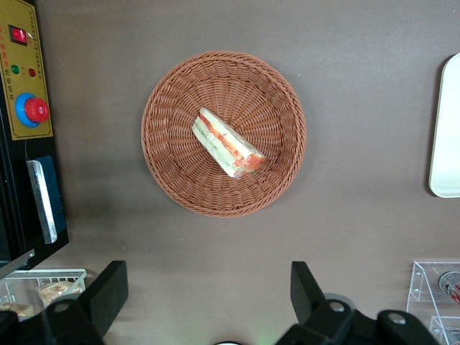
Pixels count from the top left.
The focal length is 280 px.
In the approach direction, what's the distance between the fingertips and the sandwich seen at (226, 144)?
0.301 m

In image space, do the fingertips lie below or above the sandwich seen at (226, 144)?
below

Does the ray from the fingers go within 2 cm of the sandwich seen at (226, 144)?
no

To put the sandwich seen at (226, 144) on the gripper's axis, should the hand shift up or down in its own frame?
up

